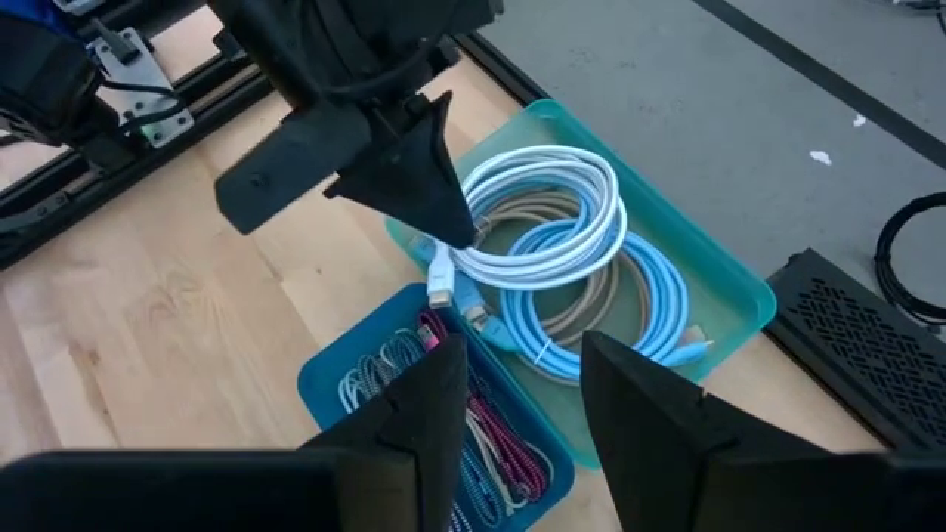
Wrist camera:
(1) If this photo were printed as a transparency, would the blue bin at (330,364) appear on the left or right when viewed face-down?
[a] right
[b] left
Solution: [a] right
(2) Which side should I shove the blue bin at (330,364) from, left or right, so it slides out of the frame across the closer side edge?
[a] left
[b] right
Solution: [b] right
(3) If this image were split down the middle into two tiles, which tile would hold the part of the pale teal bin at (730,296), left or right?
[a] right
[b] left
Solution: [a] right
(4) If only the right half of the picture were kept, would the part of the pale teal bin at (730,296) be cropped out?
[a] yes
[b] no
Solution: [b] no
